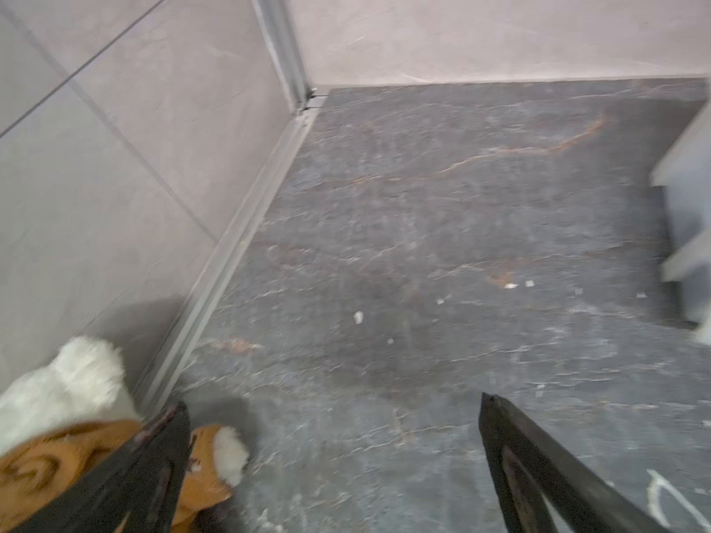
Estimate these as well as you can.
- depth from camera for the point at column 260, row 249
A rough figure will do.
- 33cm
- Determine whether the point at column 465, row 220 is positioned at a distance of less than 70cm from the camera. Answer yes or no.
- Yes
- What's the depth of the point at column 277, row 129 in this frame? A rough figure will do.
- 48cm
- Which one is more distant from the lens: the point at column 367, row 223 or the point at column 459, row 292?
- The point at column 367, row 223
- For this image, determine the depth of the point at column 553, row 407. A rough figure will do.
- 21cm
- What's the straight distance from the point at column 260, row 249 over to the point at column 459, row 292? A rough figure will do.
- 21cm
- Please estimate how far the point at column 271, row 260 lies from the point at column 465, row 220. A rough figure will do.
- 20cm
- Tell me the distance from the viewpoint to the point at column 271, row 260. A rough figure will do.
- 32cm
